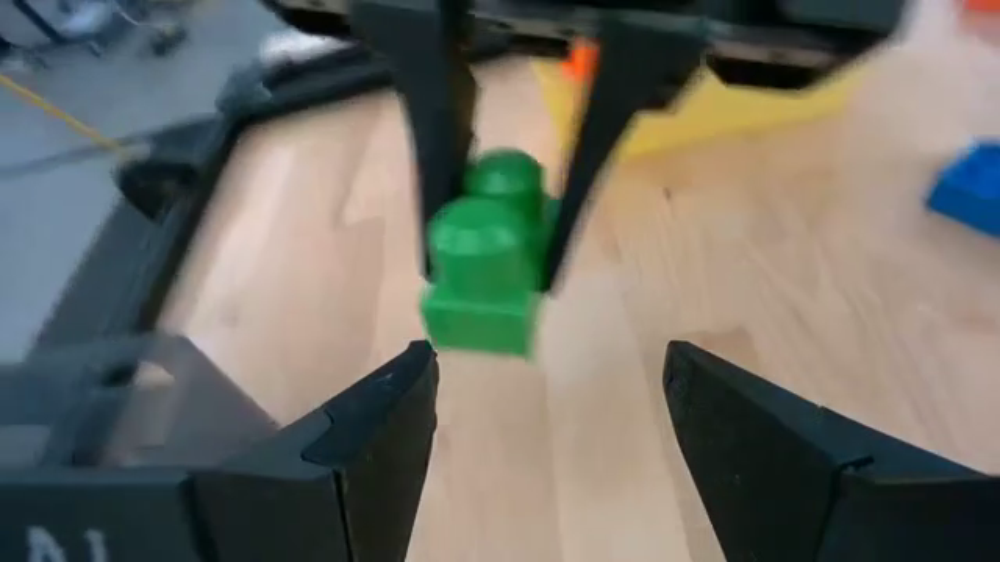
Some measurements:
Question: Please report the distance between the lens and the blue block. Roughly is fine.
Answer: about 22 cm

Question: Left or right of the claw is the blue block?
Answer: right

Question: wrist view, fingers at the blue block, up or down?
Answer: up

